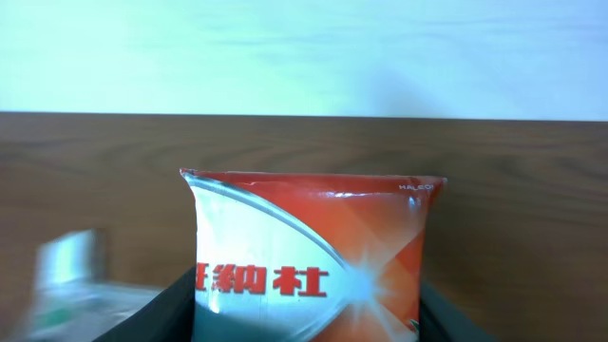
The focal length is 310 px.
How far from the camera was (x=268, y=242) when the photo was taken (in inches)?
2.87

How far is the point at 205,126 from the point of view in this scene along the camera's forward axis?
53.2cm

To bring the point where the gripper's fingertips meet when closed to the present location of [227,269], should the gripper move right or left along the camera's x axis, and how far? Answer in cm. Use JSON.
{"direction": "left", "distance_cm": 1.7}

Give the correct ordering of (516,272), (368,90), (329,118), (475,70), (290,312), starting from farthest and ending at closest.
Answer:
(329,118) → (368,90) → (475,70) → (516,272) → (290,312)

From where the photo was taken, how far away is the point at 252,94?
0.484 m

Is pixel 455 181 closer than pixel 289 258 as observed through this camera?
No

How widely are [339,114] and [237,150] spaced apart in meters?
0.171

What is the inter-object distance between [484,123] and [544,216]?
150 mm

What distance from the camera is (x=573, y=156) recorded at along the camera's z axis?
395 mm

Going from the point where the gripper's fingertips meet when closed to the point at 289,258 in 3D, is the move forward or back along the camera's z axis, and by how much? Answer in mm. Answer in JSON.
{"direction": "back", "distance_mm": 23}

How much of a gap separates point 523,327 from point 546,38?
11.92 inches

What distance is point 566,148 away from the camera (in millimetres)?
403

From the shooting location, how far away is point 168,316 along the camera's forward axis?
6.1 centimetres

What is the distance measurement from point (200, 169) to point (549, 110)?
501mm

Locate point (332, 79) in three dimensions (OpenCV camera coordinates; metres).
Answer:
(0.043, -0.126, 0.431)

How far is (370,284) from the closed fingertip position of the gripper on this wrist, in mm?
30

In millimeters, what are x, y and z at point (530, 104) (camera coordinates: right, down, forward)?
(304, -87, 405)

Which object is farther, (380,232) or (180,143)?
(180,143)

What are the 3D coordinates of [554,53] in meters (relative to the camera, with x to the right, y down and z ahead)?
(0.283, -0.130, 0.342)

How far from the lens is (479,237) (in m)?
0.360

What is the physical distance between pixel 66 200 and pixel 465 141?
0.619 metres

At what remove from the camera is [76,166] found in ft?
1.737

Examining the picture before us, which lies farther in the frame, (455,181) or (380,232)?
(455,181)

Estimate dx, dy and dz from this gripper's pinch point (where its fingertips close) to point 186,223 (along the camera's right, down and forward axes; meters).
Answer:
(-0.161, 0.041, 0.337)

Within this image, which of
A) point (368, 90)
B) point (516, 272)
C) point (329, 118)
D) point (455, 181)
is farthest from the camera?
point (329, 118)

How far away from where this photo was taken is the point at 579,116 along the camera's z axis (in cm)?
41.0

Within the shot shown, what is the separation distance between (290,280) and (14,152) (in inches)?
29.18
